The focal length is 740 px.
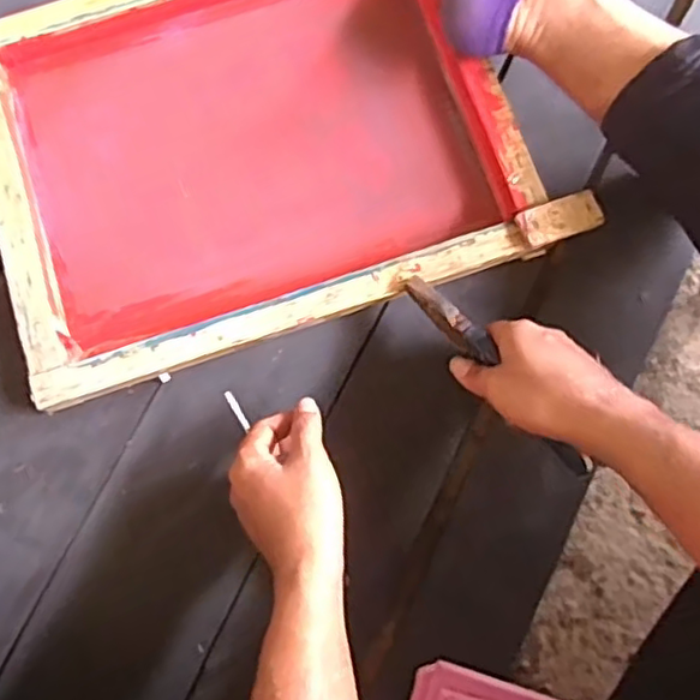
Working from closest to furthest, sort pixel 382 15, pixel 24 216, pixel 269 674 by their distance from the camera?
pixel 269 674 → pixel 24 216 → pixel 382 15

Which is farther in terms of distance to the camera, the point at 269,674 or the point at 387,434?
the point at 387,434

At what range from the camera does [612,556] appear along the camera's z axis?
65.1 centimetres

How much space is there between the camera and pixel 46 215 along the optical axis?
0.640 meters

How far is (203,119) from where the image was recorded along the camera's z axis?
0.663 metres

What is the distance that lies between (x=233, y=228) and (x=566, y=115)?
1.049 feet

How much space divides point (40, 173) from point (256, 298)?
0.231m

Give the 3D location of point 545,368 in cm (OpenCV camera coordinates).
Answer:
(13.1, 1.0, 51.5)

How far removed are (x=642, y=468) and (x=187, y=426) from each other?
0.355m

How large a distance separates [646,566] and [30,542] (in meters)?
0.505

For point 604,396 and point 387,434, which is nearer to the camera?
point 604,396

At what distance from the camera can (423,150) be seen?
66.4 centimetres

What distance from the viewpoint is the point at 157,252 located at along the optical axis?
653 millimetres

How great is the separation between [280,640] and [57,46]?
1.791 feet

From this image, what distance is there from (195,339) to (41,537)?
20.8 centimetres

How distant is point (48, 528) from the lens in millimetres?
614

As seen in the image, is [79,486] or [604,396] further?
[79,486]

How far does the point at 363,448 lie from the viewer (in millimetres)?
637

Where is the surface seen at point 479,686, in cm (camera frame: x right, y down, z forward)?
(9.5, 24.8, 59.4)

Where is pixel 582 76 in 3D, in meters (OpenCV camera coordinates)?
(0.187, -0.221, 0.588)

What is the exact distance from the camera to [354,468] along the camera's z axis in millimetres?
633

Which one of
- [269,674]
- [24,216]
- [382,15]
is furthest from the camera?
[382,15]

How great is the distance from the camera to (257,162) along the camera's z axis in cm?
66.5
